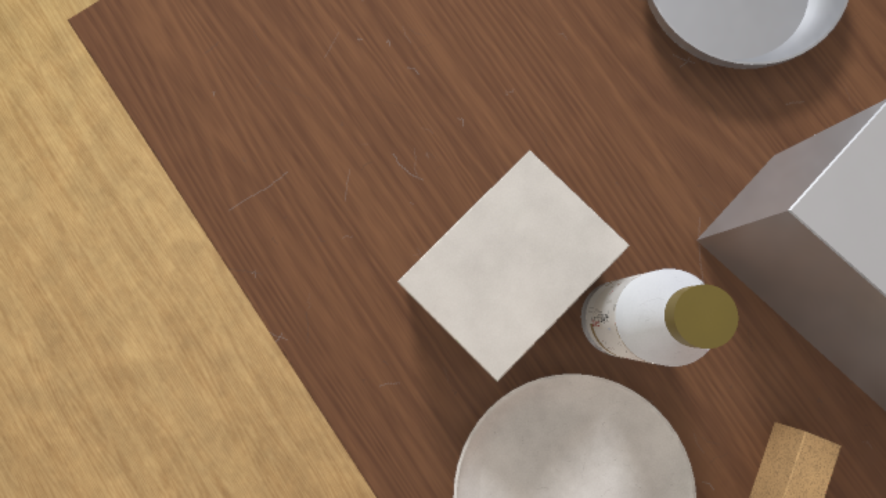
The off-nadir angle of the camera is 7 deg.
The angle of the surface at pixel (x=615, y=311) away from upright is 0 deg.
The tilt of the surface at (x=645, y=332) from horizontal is 66 deg.
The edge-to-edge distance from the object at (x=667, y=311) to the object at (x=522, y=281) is 1.3 centimetres.
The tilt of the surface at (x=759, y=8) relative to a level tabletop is 0 deg.
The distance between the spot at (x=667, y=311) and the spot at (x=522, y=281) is 8.9 centimetres.
